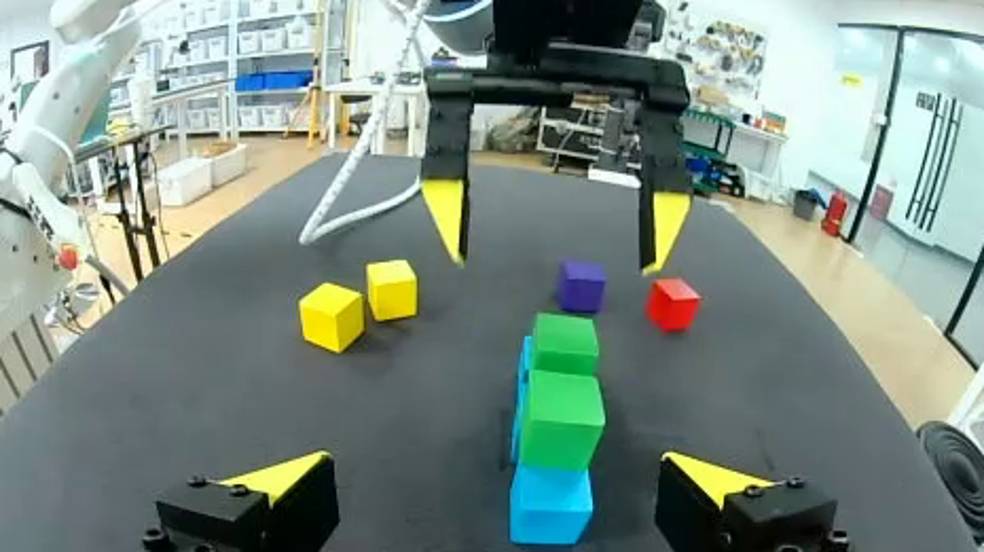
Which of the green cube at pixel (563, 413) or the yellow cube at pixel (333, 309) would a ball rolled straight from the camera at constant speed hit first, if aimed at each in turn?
the green cube

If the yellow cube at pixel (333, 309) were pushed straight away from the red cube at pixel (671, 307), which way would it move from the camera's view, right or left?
left

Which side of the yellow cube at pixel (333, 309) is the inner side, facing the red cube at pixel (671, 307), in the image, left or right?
right

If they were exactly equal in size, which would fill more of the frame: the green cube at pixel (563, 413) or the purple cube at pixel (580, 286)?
the green cube

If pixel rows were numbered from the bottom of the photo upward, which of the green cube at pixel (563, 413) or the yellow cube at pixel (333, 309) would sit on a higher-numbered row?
the yellow cube

